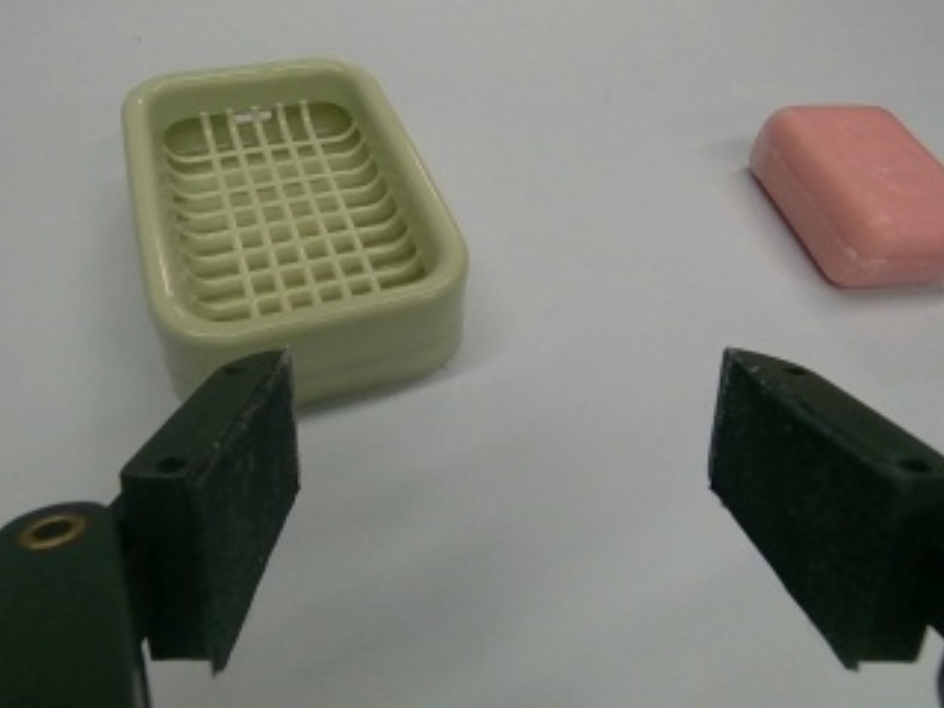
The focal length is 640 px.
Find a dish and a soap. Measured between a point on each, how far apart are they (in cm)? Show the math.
Dish: pixel (293, 222), depth ≈ 19.8 cm
Soap: pixel (871, 190), depth ≈ 21.7 cm
Difference in the image plane ≈ 19.3 cm
Depth difference = 21.7 − 19.8 = 1.9 cm
Distance = √(difference in the image plane² + depth difference²) = √(19.3² + 1.9²) = 19.4 cm
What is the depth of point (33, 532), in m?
0.065
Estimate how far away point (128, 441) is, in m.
0.168
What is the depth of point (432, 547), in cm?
15.8
